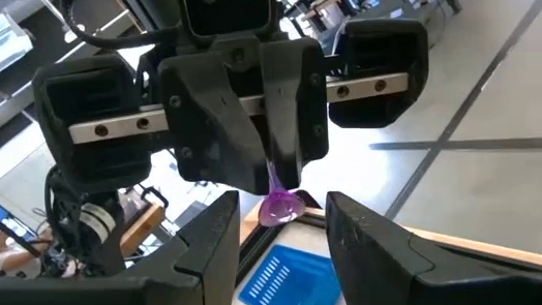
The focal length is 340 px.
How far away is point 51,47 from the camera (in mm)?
3465

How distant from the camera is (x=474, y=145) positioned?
1838 mm

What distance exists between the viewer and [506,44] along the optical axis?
2.390 m

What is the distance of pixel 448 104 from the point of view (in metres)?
2.285

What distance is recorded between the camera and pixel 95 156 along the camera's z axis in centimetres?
16.9

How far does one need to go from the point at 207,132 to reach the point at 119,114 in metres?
0.049

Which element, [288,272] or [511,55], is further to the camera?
[511,55]

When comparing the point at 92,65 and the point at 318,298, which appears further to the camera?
the point at 318,298

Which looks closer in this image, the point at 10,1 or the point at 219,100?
the point at 219,100

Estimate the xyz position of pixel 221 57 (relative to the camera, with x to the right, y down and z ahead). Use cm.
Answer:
(-2.2, -4.3, 15.0)

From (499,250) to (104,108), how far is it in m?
0.435

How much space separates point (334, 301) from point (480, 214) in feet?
4.210

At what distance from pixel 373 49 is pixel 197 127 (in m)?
0.100

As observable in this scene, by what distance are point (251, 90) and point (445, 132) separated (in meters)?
2.204

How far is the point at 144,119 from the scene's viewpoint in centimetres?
16.2

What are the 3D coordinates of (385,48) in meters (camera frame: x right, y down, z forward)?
(0.059, -0.055, 0.177)

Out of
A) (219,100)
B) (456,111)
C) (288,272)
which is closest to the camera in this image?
(219,100)

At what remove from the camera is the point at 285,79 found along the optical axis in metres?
0.145

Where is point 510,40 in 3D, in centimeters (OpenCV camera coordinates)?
(167.3, -78.2, 240.0)

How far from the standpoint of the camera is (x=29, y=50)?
3356mm

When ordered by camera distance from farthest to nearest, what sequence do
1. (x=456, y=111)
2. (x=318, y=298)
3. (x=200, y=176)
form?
(x=456, y=111)
(x=318, y=298)
(x=200, y=176)

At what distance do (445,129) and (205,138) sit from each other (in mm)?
2245

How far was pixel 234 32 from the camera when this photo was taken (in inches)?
6.98
